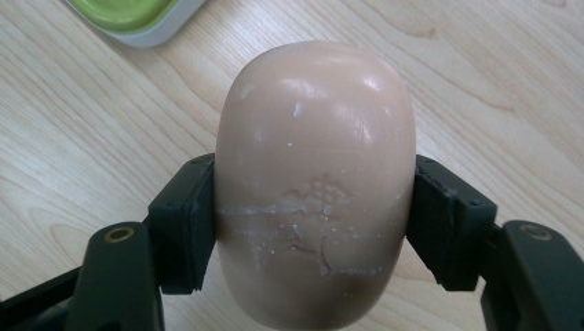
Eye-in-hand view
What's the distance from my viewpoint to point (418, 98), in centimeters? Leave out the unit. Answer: 16.9
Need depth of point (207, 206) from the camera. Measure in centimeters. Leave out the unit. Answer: 7.7
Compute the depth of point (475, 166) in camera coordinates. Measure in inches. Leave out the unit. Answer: 6.8
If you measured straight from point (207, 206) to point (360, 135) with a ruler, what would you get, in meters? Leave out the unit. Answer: 0.042
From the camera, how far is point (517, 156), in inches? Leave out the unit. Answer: 6.8
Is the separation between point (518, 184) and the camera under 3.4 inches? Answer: No
